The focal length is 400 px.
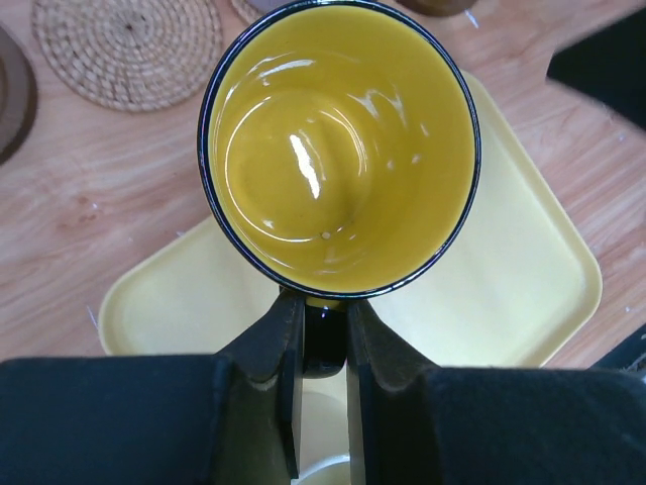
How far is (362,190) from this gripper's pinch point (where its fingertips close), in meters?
0.044

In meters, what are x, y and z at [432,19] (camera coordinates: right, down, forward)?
(0.079, -0.174, 0.300)

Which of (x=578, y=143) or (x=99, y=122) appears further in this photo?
(x=578, y=143)

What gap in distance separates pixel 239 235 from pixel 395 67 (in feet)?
0.247

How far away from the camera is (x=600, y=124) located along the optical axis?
33.2 cm

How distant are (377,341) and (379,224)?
6.8 centimetres

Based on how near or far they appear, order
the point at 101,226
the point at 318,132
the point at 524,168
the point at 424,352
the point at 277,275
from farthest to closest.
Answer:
the point at 524,168
the point at 424,352
the point at 101,226
the point at 318,132
the point at 277,275

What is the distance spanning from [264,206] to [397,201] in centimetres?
5.1

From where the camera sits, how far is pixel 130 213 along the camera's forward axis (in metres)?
0.238

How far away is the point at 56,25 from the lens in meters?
0.231

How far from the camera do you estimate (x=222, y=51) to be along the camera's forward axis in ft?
0.839

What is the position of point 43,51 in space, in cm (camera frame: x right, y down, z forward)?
(-16.8, -11.5, 22.9)

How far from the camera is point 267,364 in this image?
0.075 m

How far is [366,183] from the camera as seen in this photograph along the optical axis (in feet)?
0.519

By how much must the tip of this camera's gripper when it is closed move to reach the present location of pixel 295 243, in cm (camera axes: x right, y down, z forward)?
(-1.3, -2.0, 0.7)

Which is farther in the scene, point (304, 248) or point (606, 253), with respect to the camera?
point (606, 253)

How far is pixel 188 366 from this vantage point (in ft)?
0.111

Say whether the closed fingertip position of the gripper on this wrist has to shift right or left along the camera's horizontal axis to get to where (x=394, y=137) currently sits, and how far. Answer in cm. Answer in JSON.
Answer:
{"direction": "right", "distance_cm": 2.5}

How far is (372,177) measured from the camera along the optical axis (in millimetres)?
157

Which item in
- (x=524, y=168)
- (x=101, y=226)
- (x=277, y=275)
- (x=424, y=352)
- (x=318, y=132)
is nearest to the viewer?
(x=277, y=275)

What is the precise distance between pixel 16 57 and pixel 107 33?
0.165 ft

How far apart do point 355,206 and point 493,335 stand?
188 mm

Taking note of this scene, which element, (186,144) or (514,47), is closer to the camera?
(186,144)

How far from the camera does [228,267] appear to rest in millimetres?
248

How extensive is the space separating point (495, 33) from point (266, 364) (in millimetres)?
339

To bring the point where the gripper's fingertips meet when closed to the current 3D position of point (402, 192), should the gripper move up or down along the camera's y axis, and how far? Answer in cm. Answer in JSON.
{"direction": "up", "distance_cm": 3.9}

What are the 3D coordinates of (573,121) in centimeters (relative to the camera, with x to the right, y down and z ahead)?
(20.5, -10.4, 32.6)
